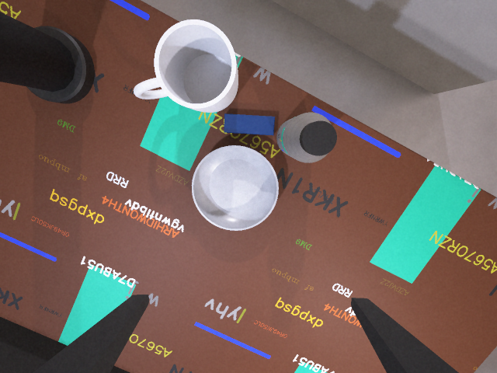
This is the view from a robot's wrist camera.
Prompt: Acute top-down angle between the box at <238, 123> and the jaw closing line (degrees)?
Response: approximately 3°

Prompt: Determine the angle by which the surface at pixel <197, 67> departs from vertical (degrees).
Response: approximately 90°

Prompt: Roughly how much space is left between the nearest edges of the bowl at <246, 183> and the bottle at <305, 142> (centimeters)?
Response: approximately 2.3 cm

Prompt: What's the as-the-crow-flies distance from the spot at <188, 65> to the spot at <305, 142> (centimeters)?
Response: approximately 20.4 cm

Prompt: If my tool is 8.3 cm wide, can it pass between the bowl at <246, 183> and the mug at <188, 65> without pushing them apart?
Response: no

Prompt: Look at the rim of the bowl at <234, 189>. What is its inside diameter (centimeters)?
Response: approximately 11.1 cm

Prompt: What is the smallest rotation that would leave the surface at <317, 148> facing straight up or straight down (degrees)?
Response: approximately 0°

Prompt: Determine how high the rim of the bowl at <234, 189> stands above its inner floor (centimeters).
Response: approximately 2.3 cm

